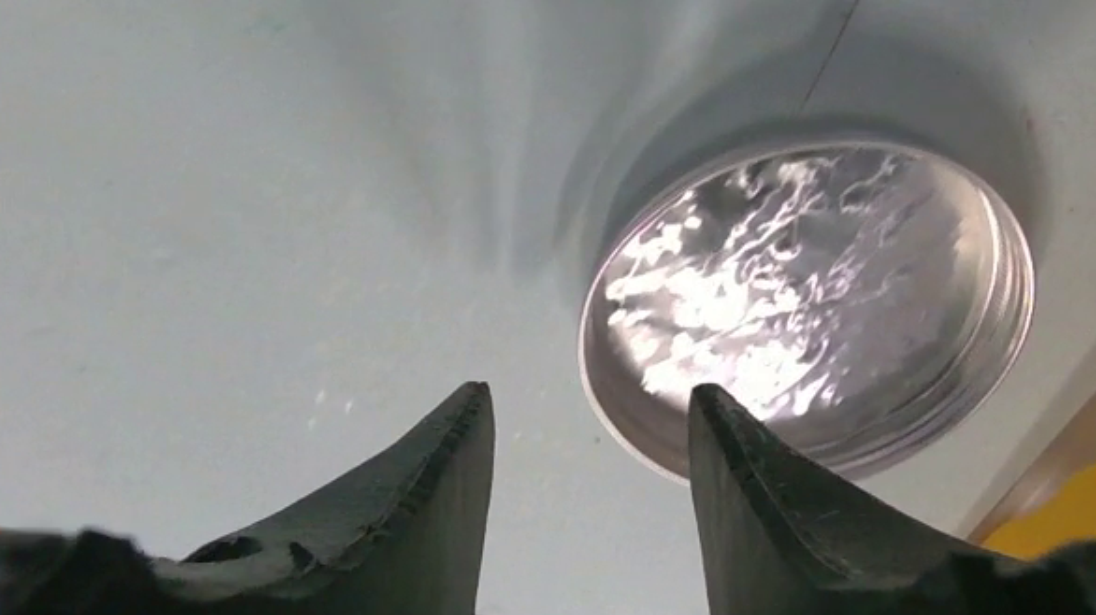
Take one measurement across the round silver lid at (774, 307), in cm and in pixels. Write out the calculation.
True size ~ 8.8 cm
Edges: (585, 310), (1029, 305)
Size in pixels = sqrt((1029 - 585)**2 + (310 - 305)**2) = 444 px
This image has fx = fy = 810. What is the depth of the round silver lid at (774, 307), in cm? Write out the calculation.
Distance = focal length * true size / size in pixels = 810 * 8.8 / 444 = 16.1 cm
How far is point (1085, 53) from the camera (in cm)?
13.7
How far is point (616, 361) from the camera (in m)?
0.169
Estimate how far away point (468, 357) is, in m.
0.170
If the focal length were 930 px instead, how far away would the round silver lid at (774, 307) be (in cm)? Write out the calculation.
Distance = focal length * true size / size in pixels = 930 * 8.8 / 444 = 18.4 cm
